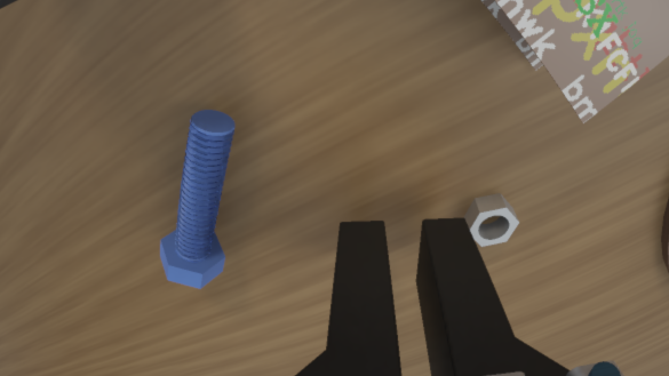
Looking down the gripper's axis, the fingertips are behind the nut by 6 millimetres.
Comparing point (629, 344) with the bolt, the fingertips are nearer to the bolt.
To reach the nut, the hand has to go right.
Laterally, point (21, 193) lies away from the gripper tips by 89 millimetres to the left.
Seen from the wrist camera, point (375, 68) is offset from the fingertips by 6 millimetres to the left.
